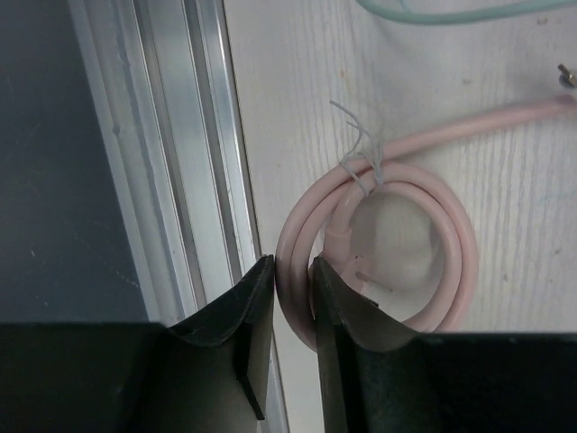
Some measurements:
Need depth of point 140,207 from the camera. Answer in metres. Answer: That's 0.215 metres.
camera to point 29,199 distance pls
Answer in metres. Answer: It's about 0.243 metres away.
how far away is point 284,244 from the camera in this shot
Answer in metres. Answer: I'd say 0.144 metres.
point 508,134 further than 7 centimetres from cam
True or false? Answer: true
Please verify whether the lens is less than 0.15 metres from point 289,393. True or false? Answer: false
